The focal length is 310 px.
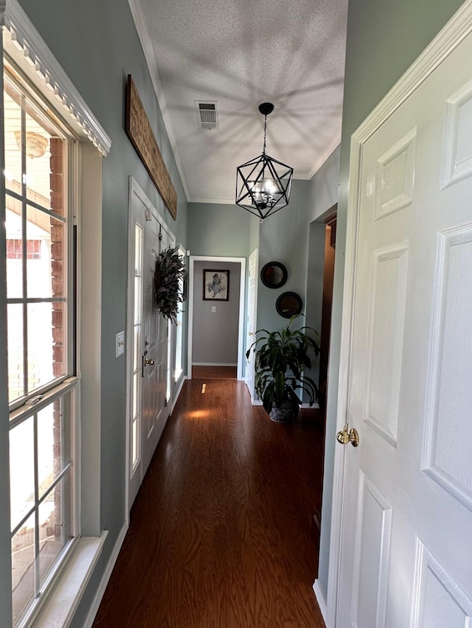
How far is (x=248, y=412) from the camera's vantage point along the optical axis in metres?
3.75

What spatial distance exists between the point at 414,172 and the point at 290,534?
1.94 m

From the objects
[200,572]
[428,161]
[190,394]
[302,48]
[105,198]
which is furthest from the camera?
[190,394]

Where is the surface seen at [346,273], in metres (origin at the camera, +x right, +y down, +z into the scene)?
(0.43, -0.16, 1.24)

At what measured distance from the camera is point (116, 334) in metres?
1.52

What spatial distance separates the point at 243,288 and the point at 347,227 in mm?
3880

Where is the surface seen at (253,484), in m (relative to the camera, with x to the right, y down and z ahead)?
(0.12, 1.26, 2.29)

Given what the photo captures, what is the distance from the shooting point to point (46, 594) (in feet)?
3.44

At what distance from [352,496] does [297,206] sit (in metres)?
3.45

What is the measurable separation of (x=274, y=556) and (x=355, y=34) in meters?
2.45

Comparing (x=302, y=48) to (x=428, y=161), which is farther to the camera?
(x=302, y=48)

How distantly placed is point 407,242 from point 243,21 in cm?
169

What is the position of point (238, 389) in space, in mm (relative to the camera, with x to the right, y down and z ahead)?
(35, 1137, 4672)

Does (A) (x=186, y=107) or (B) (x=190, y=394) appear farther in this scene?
(B) (x=190, y=394)

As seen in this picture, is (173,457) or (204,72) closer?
(204,72)

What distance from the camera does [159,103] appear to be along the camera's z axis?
236cm

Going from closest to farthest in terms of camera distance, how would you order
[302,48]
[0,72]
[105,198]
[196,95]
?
[0,72], [105,198], [302,48], [196,95]

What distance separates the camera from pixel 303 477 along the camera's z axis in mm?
2413

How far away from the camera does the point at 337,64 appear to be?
2020 mm

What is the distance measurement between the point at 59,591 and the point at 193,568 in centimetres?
70

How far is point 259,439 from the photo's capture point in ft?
10.0

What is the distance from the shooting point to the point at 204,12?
5.38 ft

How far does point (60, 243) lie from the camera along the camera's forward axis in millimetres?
1158
